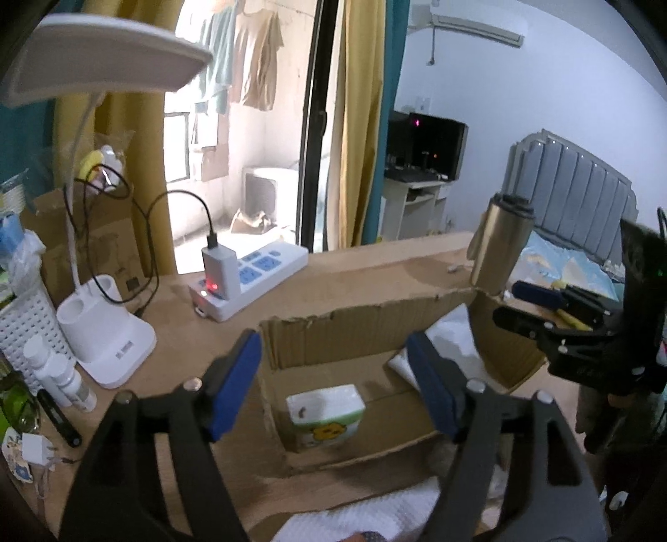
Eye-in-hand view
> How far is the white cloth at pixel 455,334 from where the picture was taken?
10.2 inches.
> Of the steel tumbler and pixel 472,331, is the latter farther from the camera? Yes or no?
No.
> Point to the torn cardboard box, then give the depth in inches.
367,329, 9.6 inches
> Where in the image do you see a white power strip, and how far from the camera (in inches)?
250,275, 13.2 inches
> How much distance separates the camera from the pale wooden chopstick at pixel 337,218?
I don't see a pale wooden chopstick.
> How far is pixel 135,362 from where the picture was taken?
7.8 inches.
